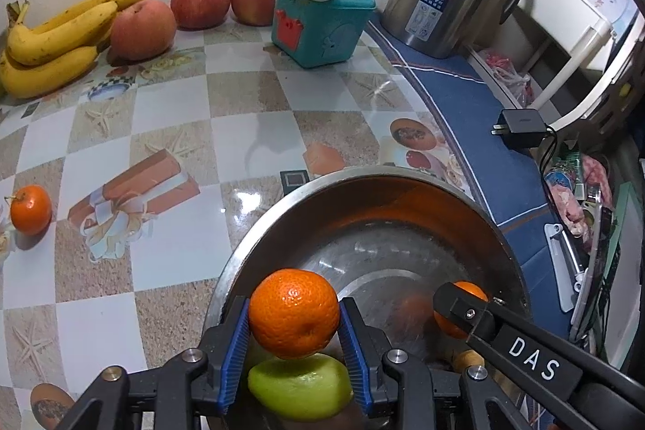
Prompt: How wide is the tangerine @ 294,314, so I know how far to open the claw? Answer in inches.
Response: 1.4 inches

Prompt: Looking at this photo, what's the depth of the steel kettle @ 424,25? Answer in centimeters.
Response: 27.8 centimeters

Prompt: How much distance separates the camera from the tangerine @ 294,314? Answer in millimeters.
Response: 99 millimeters

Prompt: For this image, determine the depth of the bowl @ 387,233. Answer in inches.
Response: 7.3 inches

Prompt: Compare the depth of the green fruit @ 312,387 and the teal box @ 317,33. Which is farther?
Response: The teal box

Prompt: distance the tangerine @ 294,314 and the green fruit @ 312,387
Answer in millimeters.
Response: 46 millimeters

